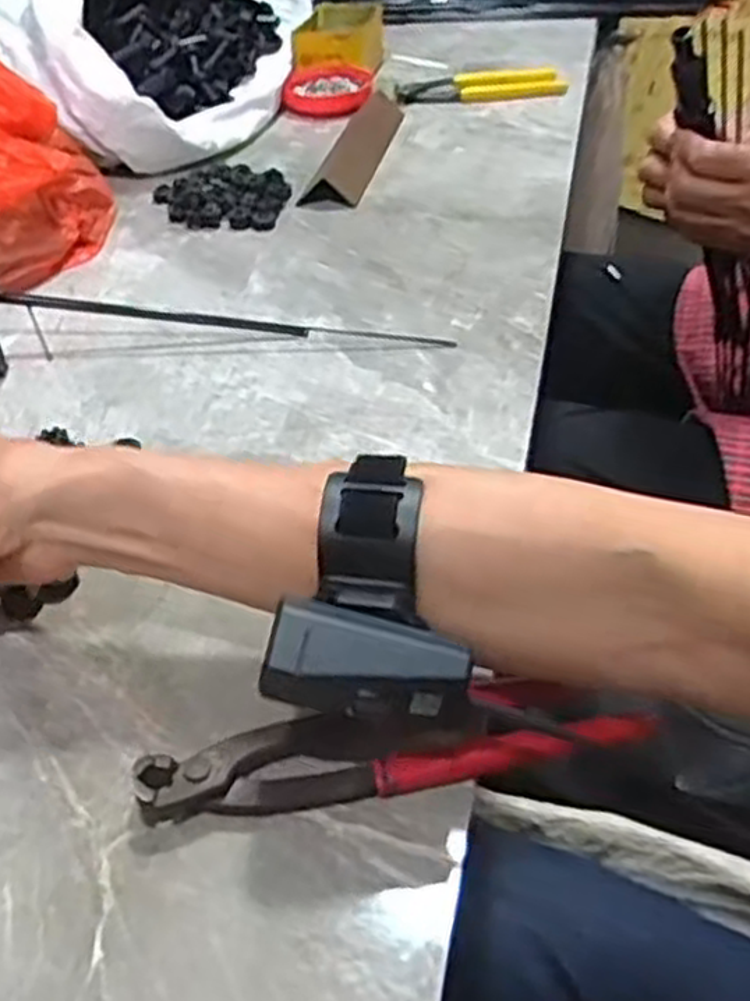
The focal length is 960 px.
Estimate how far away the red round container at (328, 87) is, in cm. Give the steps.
Edge pixels: (282, 92), (373, 91)
True size ≈ 9.3 cm
Size in the image = √((373 - 282)² + (92 - 91)²) = 91 px
Distance from the camera = focal length × true size / size in the image = 960 × 9.3 / 91 = 98.1 cm
